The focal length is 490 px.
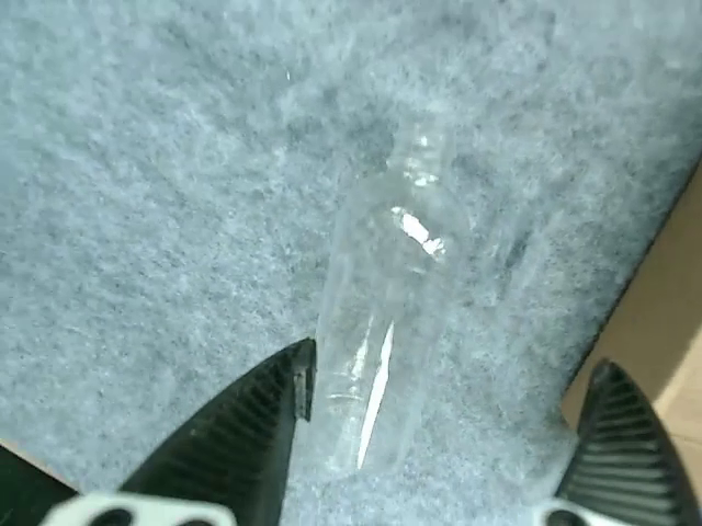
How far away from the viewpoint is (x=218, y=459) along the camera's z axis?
8.7 cm

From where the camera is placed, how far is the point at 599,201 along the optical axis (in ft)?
0.557

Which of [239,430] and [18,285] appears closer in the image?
[239,430]

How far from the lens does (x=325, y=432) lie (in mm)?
207

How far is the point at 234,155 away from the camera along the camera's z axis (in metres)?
0.166

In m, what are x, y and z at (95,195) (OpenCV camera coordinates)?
(-0.093, -0.023, 0.172)

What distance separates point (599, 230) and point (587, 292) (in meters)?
0.024

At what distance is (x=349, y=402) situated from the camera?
0.195 meters

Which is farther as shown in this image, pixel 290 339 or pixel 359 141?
pixel 290 339

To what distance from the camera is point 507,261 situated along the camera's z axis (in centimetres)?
17.8

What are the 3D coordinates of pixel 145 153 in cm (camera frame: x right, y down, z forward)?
(-7.3, -3.7, 16.6)

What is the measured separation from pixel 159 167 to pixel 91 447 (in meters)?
0.129

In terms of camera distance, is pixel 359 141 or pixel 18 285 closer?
pixel 359 141

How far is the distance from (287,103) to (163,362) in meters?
0.112

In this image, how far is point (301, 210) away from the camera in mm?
173

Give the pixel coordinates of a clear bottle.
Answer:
(385,319)

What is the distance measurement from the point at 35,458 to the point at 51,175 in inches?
5.08

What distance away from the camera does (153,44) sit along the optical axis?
153mm
